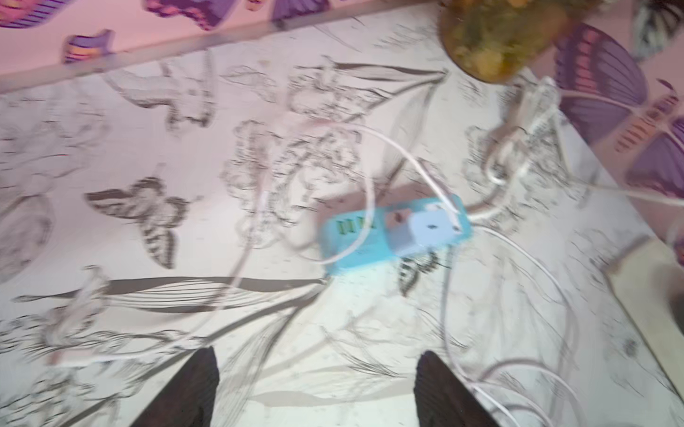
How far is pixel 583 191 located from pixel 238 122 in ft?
1.56

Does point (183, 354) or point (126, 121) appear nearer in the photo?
point (183, 354)

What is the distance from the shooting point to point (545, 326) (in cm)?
37.8

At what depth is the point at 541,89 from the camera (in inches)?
18.12

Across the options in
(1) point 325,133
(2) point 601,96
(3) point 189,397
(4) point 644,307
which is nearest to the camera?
(3) point 189,397

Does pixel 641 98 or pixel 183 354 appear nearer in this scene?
pixel 183 354

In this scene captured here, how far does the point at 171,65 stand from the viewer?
322 mm

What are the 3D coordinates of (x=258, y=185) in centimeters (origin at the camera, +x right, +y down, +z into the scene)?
(-8.6, -2.7, 31.5)

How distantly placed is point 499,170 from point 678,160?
258 mm

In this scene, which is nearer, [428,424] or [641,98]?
[428,424]

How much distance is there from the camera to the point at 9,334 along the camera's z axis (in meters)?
0.22

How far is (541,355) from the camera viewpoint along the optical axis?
14.35 inches

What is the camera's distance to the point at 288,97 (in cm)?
35.8

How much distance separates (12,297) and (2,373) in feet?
0.16

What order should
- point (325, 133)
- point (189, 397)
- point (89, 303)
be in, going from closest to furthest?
point (189, 397) < point (89, 303) < point (325, 133)

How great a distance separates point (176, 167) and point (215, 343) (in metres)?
0.16

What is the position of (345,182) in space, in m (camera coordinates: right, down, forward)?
(0.002, -0.034, 0.350)

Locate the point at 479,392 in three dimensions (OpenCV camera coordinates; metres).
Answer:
(0.131, 0.160, 0.329)

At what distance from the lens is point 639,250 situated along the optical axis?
1.477ft

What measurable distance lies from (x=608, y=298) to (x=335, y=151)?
0.38 m

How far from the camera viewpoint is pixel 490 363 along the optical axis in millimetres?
342

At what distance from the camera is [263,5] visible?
14.96 inches

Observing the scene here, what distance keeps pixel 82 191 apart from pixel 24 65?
0.15 meters
